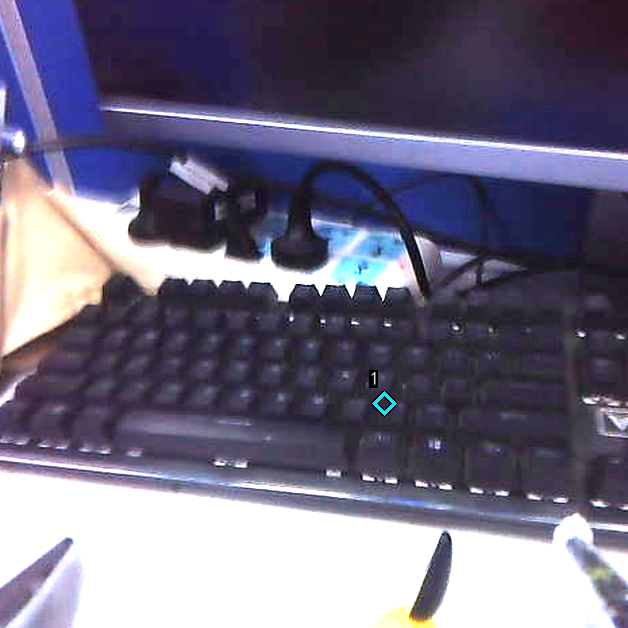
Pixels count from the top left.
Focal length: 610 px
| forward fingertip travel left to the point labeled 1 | 15.4 centimetres |
